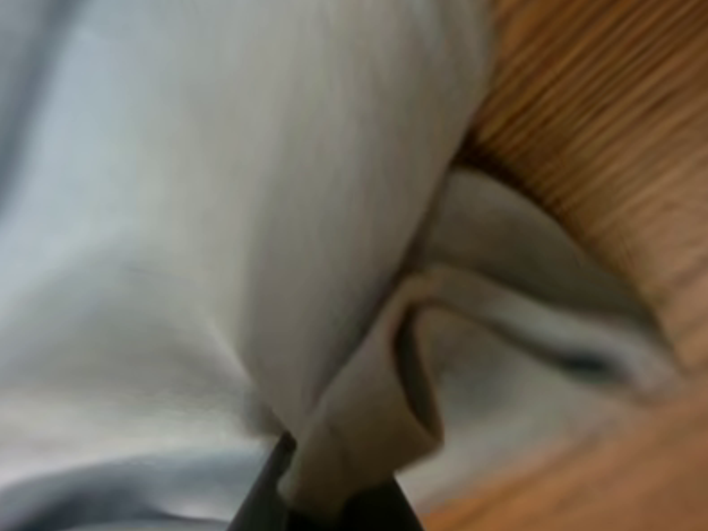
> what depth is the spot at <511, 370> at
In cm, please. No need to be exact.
Its depth is about 14cm.
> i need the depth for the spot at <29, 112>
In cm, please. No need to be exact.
I'd estimate 13cm.
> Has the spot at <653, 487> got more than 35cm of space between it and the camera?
nope
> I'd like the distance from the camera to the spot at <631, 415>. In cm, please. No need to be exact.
Estimated at 14cm.
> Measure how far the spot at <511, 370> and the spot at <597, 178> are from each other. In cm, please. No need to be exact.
I'd say 5cm.
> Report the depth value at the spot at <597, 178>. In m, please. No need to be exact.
Depth: 0.12m.
